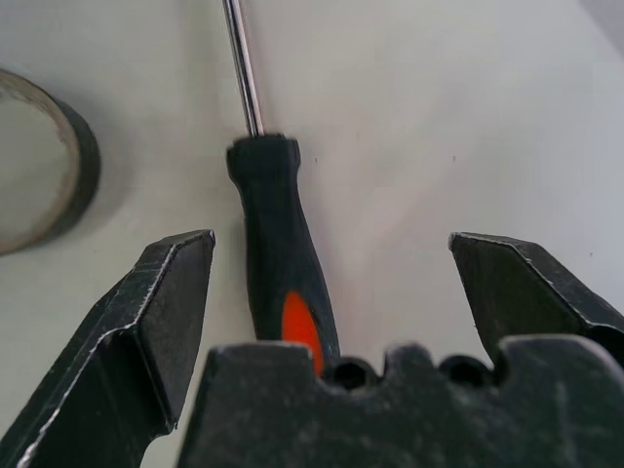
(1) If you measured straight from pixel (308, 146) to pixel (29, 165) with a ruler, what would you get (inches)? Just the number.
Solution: 3.3
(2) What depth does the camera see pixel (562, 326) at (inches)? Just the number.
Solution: 2.5
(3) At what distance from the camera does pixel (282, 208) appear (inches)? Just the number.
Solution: 4.6
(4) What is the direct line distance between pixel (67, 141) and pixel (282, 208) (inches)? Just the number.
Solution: 2.5
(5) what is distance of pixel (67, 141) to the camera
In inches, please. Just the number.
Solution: 4.3
